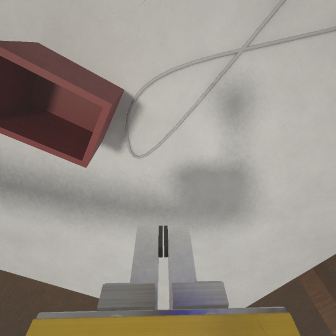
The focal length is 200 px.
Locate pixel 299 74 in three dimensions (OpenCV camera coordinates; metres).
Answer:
(0.147, -0.104, 0.224)

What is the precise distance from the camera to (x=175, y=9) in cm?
19.0

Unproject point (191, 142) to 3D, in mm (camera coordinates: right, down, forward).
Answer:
(30, -33, 261)

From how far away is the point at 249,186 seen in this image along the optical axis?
0.991 feet

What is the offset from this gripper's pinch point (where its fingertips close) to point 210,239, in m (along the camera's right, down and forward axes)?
(0.080, 0.089, 0.236)

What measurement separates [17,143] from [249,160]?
0.304 m

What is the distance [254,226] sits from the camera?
346 mm

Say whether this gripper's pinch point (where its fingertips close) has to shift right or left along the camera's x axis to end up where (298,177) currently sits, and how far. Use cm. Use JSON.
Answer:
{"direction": "right", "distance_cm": 19.6}

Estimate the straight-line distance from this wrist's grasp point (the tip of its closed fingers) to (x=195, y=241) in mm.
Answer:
261

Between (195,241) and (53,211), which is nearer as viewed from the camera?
(53,211)

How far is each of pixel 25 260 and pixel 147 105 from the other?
366 mm

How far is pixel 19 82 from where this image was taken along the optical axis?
7.43 inches

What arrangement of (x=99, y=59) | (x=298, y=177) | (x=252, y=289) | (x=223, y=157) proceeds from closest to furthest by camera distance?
(x=99, y=59) < (x=223, y=157) < (x=298, y=177) < (x=252, y=289)

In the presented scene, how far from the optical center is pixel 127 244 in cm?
35.8

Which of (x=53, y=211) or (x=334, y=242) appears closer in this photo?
(x=53, y=211)

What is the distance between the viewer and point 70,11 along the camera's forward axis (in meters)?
0.188

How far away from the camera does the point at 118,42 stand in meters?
0.202

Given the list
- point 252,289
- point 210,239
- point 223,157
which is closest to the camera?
point 223,157

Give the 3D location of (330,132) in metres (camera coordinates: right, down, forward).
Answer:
(0.212, -0.046, 0.262)

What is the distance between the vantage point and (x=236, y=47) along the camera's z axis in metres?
0.208

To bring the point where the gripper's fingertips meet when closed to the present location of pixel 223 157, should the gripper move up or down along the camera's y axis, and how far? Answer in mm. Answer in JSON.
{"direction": "up", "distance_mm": 53}

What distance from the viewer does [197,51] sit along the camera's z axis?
0.685 feet

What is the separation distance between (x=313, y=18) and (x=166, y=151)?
20.3cm

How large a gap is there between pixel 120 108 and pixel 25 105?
0.328 feet

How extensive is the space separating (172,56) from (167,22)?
0.029 m

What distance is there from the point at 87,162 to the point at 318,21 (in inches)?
10.49

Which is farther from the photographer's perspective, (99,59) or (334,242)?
(334,242)
